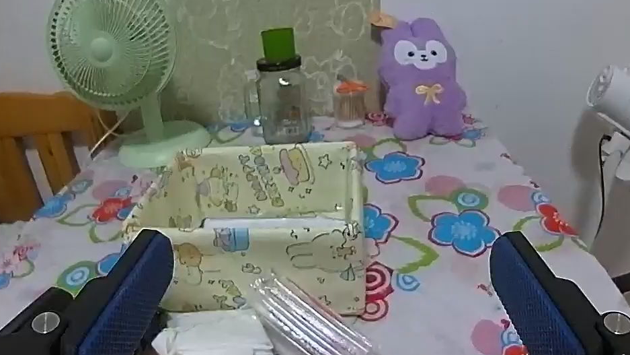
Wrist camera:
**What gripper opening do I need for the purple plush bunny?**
0.12 m.

